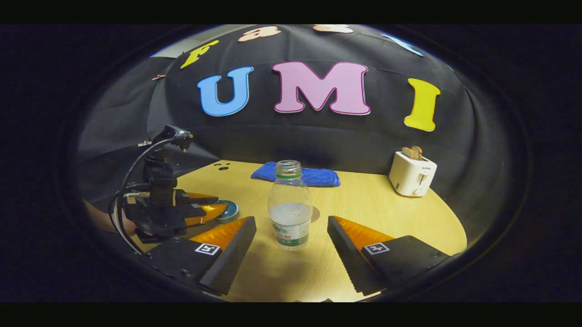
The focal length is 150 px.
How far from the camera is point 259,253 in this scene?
238mm

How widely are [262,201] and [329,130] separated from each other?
39.4cm

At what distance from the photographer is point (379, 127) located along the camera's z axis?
1.562 ft

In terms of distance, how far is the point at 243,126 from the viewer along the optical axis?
0.628 m

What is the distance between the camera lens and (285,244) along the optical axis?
22.2cm

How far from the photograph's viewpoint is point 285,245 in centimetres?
22.7

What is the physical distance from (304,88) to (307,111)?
0.347 ft

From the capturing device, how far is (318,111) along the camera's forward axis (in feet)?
1.679

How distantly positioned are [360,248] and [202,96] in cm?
82.7

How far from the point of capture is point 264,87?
51.0 cm

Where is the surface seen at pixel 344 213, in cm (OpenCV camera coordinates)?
(14.9, 14.8, 36.9)

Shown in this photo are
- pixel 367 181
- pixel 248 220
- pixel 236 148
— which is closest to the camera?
pixel 248 220

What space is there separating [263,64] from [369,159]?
664mm

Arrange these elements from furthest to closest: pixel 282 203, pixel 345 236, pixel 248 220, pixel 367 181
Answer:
pixel 367 181, pixel 282 203, pixel 248 220, pixel 345 236

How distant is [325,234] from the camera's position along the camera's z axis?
0.971 ft

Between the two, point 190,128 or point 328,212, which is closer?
point 328,212

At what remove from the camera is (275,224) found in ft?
0.666

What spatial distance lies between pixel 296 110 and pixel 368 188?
17.60 inches

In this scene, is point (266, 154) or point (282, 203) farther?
point (266, 154)

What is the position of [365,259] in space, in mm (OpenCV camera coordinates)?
(45, 64, 62)

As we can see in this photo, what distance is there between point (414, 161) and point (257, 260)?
21.10 inches

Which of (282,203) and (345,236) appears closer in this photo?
(345,236)

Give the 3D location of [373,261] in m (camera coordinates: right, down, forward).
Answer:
(0.046, 0.060, 0.054)
